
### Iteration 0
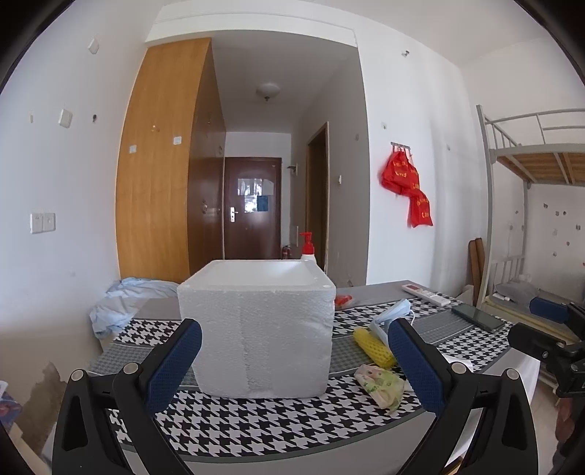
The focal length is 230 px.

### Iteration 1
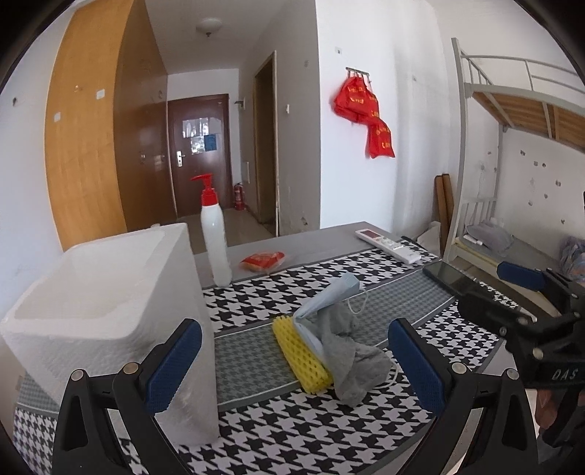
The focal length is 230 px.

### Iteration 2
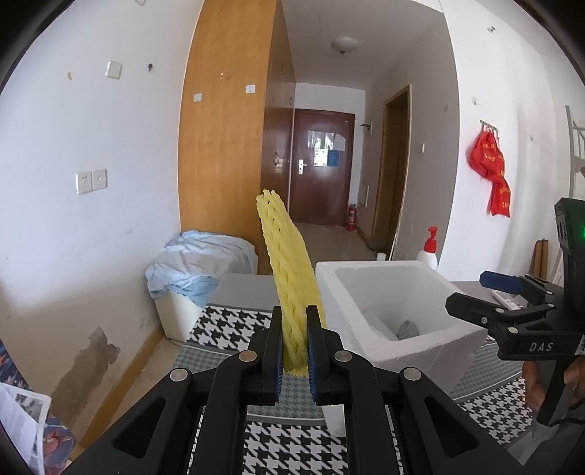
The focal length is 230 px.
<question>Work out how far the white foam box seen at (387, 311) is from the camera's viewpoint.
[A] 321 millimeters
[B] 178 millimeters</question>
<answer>A</answer>
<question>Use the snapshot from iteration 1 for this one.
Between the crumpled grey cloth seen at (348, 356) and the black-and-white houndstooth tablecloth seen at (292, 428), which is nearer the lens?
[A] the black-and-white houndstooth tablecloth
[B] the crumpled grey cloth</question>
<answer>A</answer>
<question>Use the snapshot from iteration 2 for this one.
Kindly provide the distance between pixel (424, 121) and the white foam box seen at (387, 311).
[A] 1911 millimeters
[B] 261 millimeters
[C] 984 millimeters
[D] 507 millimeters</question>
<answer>A</answer>
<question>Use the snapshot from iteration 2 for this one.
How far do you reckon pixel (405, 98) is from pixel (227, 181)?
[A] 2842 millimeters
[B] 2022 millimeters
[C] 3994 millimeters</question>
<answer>B</answer>
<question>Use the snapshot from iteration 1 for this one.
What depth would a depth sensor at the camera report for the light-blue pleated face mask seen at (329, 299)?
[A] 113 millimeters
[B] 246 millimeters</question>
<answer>B</answer>
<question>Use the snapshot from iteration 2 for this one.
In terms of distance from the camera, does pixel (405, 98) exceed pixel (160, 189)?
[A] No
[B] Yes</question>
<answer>B</answer>
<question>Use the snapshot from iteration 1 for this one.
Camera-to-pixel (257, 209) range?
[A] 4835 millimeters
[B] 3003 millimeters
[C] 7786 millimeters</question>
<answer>B</answer>
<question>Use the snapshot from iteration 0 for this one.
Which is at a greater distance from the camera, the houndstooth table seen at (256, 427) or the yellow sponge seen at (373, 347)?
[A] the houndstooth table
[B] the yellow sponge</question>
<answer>B</answer>
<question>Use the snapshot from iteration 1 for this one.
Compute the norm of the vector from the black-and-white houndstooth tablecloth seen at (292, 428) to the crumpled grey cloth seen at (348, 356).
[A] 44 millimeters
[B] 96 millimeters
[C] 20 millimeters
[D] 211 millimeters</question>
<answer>B</answer>
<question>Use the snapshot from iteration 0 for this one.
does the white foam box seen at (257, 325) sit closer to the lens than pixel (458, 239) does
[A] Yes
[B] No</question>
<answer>A</answer>
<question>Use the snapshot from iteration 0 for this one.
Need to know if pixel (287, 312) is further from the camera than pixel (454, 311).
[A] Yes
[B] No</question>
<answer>B</answer>
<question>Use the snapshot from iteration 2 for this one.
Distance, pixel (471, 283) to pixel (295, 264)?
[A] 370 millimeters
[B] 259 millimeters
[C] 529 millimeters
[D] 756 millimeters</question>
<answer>D</answer>
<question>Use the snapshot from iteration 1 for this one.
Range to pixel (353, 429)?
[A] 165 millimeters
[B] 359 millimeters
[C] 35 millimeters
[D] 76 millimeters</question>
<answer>A</answer>
